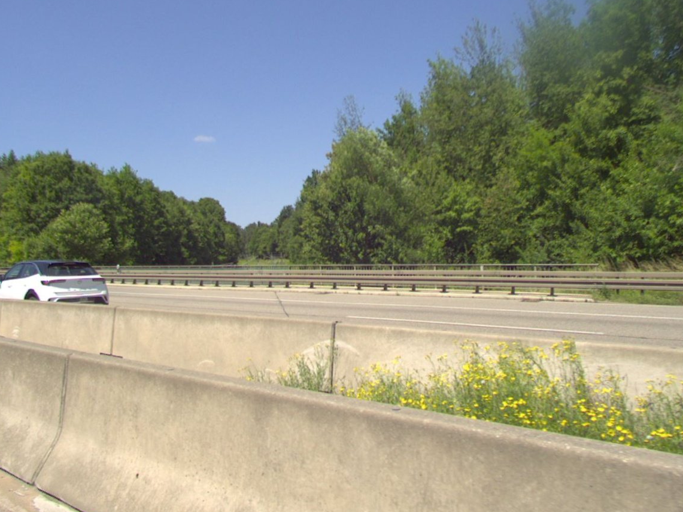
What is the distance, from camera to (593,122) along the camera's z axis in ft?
108

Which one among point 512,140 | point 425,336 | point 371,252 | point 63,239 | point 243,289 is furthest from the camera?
point 63,239

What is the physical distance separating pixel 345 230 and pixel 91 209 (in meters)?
28.6

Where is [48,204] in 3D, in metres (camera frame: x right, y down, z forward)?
(-27.24, -4.64, 53.67)

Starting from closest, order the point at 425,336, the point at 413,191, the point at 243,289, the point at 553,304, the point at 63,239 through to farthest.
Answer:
1. the point at 425,336
2. the point at 553,304
3. the point at 243,289
4. the point at 413,191
5. the point at 63,239

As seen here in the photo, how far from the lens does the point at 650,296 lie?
18.3 metres

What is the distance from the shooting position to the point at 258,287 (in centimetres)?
3079

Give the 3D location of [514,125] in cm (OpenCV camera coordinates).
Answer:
(1265, -935, 4492)

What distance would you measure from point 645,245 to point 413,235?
1152 cm

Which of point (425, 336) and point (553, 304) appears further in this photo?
point (553, 304)

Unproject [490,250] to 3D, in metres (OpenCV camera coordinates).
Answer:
(9.20, -0.33, 37.90)

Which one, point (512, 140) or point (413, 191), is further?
point (512, 140)

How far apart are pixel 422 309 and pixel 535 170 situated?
24.0 m

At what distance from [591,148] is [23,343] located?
32.8 meters

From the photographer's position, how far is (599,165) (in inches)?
1211

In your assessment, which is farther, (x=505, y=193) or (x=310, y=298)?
(x=505, y=193)

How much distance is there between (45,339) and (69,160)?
54.5 metres

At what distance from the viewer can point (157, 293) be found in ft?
41.1

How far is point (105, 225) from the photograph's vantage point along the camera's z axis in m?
57.9

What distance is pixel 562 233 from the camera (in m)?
33.4

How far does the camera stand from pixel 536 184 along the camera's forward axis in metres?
37.6

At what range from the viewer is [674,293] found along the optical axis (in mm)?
18773

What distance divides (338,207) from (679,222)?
16.1 m
